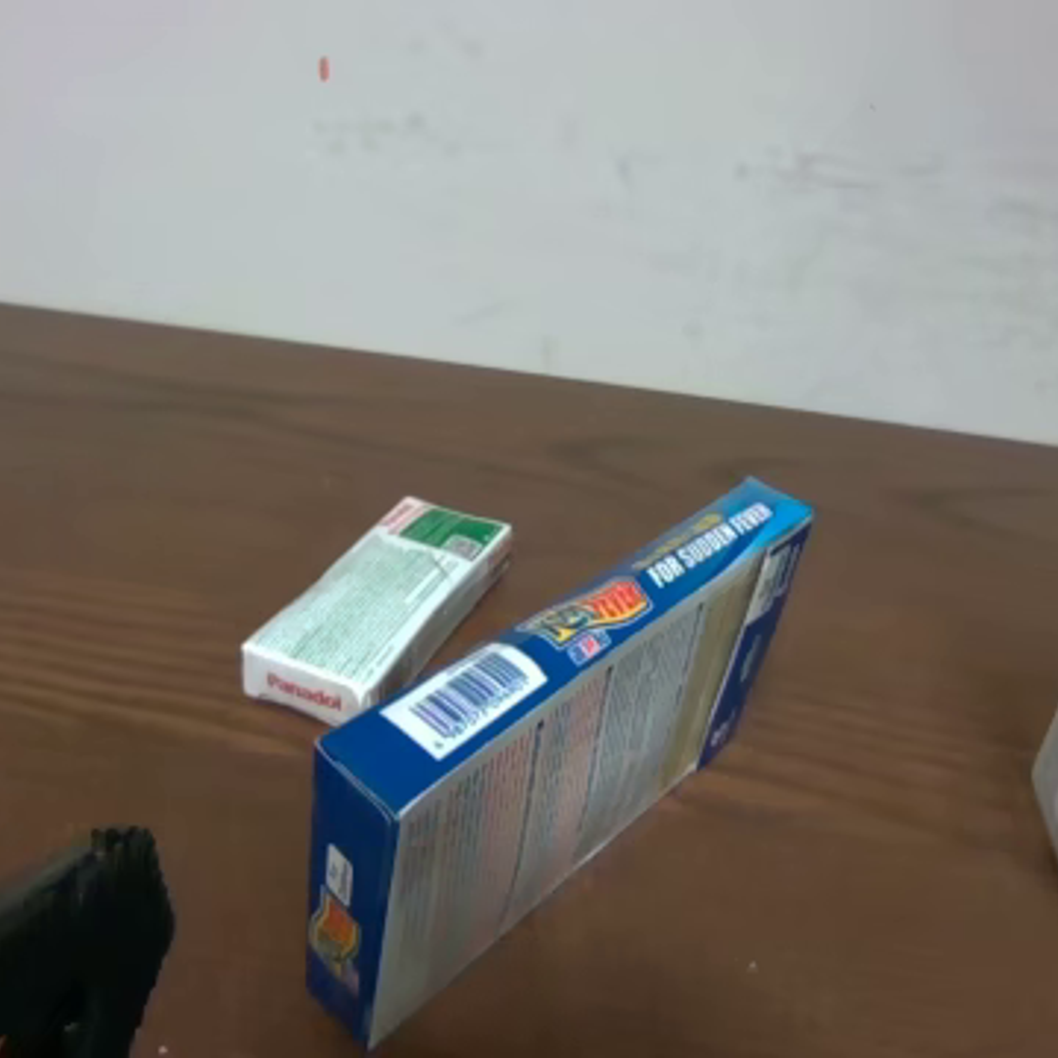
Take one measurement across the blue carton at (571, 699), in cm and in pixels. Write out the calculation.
Actual span: about 18.2 cm
Opposite edges: (306, 931), (800, 500)
Apparent span = sqrt((800 - 306)^2 + (931 - 500)^2) = 656 px
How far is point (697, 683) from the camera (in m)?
0.292
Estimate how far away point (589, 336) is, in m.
0.610
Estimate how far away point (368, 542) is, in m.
0.386
